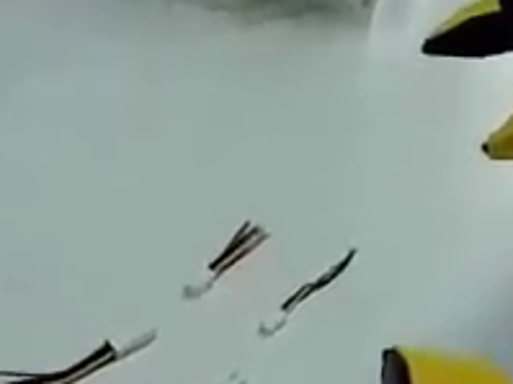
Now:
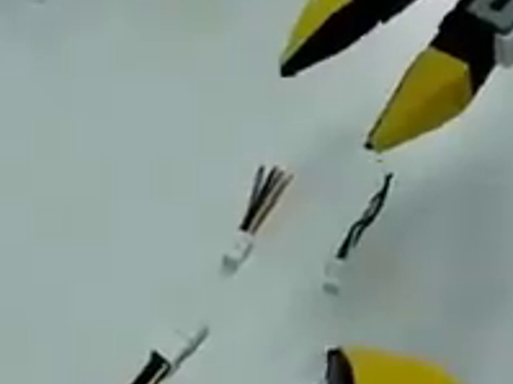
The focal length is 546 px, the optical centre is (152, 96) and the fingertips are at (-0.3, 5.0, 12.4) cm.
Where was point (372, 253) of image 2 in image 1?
[315, 311]
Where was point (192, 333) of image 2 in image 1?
[141, 334]
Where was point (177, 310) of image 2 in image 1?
[134, 314]
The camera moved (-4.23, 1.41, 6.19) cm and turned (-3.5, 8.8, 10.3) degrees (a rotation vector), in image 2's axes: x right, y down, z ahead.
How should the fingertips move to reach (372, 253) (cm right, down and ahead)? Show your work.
Same point in image 1: (315, 311)
Lens distortion: large, but it mostly cancels out here
Corrected for the turn = (315, 311) rotated by (3.5, -8.8, -10.3) degrees = (256, 243)
Shift in x = 256 - 372 = -116 px
Pixels from centre = 256 - 152 = 104 px
Depth = (focal length · move right - pixels from centre · move ahead) / shift = (546 · (-4.23) - 104 · 6.19) / (-116) = (-2309.58 - 643.76) / (-116) = -2953.34 / (-116) = 25.5 cm
Right of the camera ≈ 11.2 cm
Down from the camera ≈ 8.1 cm
From the fingertips = (right, down, depth) - fingertips = (11.2, 8.1, 25.5) - (-0.3, 5.0, 12.4) = (11.5, 3.1, 13.1) cm
Between the fingers? no
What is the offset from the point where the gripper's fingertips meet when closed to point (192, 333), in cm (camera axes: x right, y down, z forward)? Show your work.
Same point in image 1: (141, 334)
Lens distortion: large, but it mostly cancels out here
Corrected for the turn = (141, 334) rotated by (3.5, -8.8, -10.3) degrees = (97, 303)
Shift in x = 97 - 192 = -95 px
Pixels from centre = 97 - 152 = -55 px
Depth = (focal length · move right - pixels from centre · move ahead) / shift = (546 · (-4.23) - (-55) · 6.19) / (-95) = (-2309.58 - (-340.45)) / (-95) = -1969.13 / (-95) = 20.7 cm
Right of the camera ≈ 1.6 cm
Down from the camera ≈ 9.7 cm
From the fingertips = (right, down, depth) - fingertips = (1.6, 9.7, 20.7) - (-0.3, 5.0, 12.4) = (1.9, 4.7, 8.3) cm
Between the fingers? no
